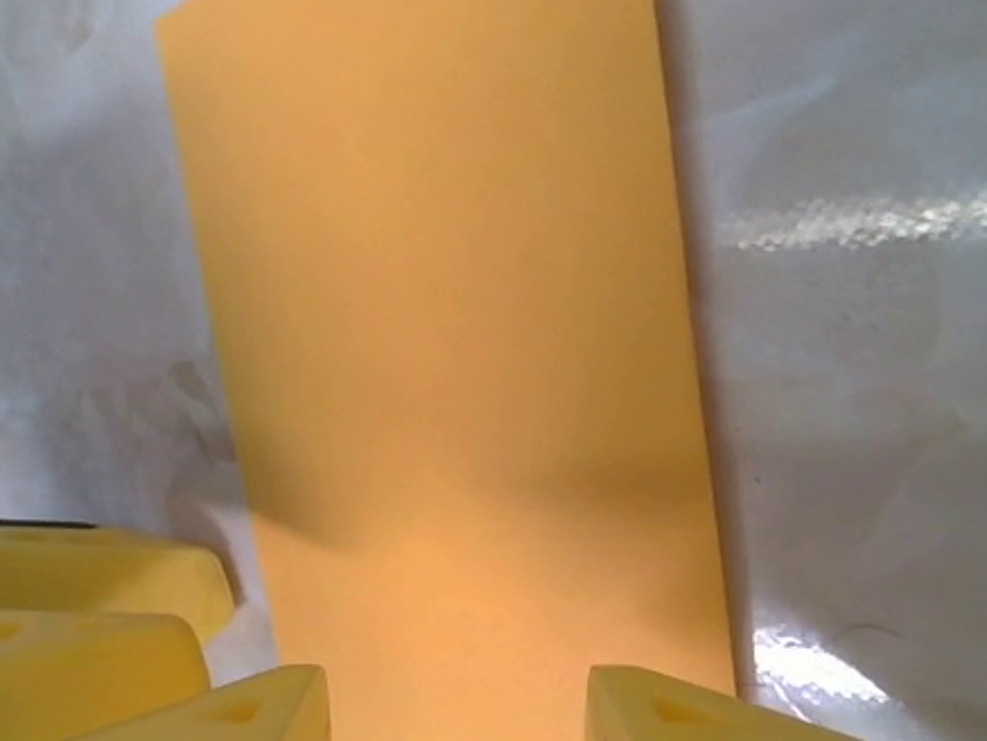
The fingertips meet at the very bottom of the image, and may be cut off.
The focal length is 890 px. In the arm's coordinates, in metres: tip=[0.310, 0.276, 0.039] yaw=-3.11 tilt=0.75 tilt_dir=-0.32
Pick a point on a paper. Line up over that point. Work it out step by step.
Paper: at (416, 91)
Going straight down, the gripper lands at: (611, 603)
Gap right in the image ≈ -0.030 m
Gap up in the image ≈ 0.065 m
Image right, in the arm's axes = (cos(yaw), sin(yaw)) = (cos(-3.11), sin(-3.11)) = (-1.000, -0.032)
Image up, in the arm's axes = (-sin(yaw), cos(yaw)) = (0.032, -1.000)
Move = gap right * image right + gap up * image up = -0.030 * (-1.000, -0.032) + 0.065 * (0.032, -1.000) = (0.032, -0.064) m
Target = tip + move = (0.310, 0.276) + (0.032, -0.064) = (0.342, 0.212) m
Distance to move = sqrt(0.032^2 + (-0.064)^2) = 0.072 m
Already lined up (within 0.02 m)? 0.072 >= 0.02, so no
